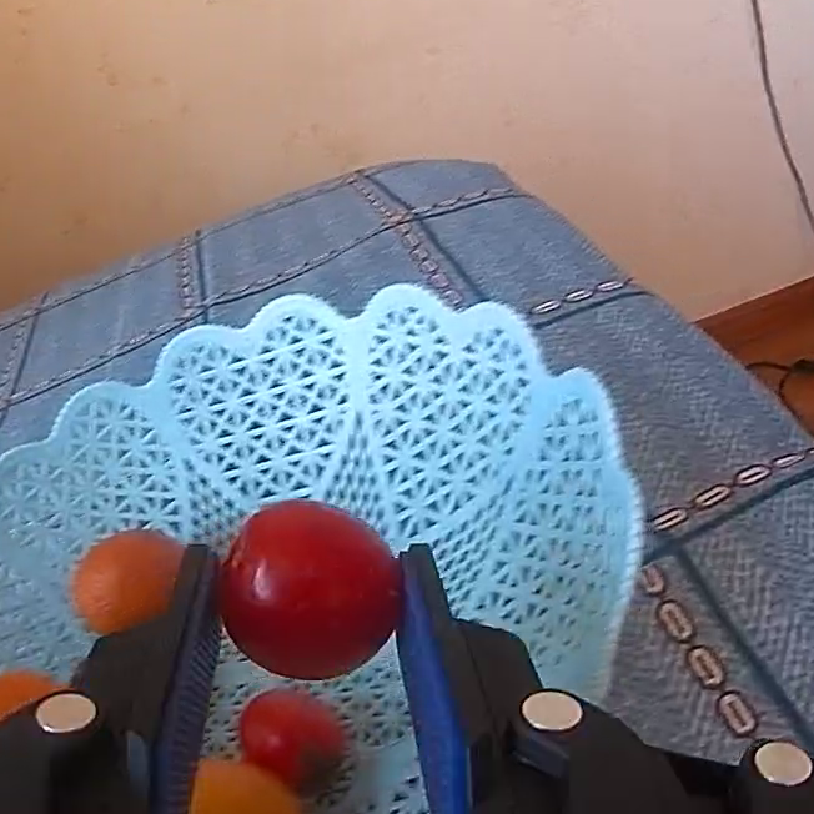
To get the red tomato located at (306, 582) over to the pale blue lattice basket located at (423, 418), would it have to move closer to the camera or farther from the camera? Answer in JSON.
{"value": "farther"}
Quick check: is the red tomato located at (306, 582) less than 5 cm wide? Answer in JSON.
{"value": true}
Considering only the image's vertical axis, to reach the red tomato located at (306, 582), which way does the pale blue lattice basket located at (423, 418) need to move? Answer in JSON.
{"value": "down"}
